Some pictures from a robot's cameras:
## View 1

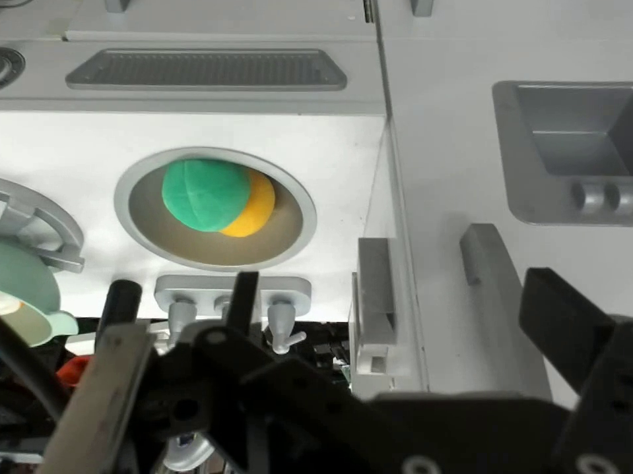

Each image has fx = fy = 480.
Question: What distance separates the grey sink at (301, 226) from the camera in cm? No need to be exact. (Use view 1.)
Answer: 41

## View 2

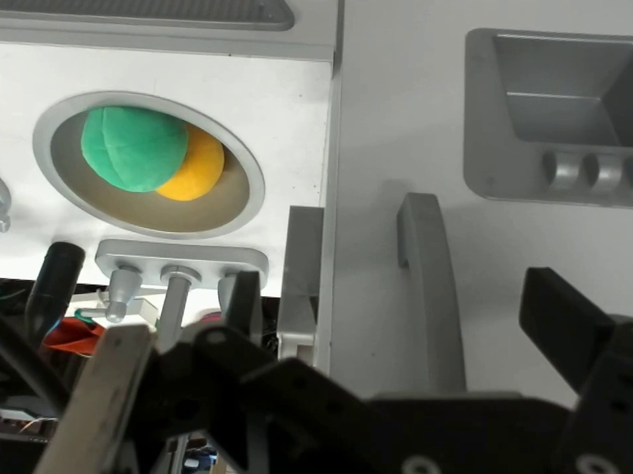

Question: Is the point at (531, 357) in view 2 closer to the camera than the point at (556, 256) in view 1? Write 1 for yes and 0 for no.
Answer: 1

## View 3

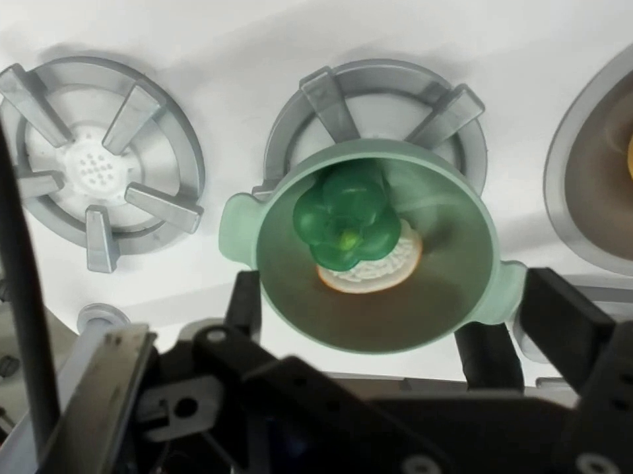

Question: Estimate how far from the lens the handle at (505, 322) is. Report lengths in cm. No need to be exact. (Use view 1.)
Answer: 20

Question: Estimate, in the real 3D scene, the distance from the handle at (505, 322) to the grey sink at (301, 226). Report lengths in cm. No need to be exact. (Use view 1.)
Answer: 23

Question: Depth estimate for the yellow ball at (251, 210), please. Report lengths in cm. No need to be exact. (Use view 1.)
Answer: 40

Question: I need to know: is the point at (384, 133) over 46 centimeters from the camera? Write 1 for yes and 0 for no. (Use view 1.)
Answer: 0

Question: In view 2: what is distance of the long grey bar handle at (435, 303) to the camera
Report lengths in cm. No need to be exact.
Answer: 16

